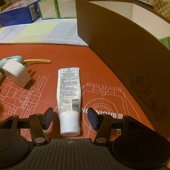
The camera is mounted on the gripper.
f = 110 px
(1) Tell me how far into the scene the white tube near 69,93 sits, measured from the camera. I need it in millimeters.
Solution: about 154 millimeters
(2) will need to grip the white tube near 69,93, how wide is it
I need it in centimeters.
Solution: about 3.3 centimeters
